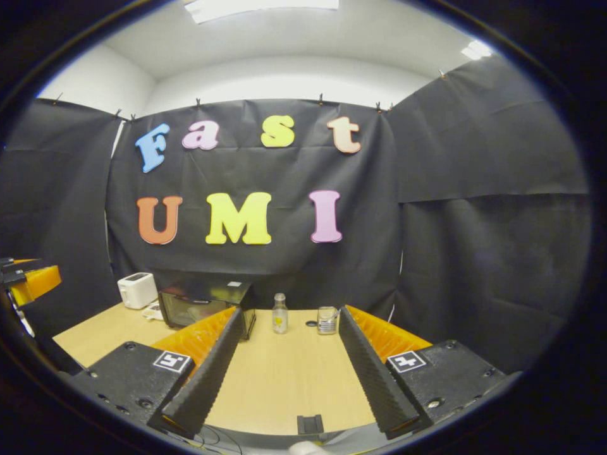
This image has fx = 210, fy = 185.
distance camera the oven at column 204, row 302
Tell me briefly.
I'd estimate 57.9 cm.

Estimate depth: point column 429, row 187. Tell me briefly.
It's roughly 82.5 cm from the lens.

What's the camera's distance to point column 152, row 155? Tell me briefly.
It's 93.2 cm away.

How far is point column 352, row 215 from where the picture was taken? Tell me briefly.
Estimated at 107.0 cm.

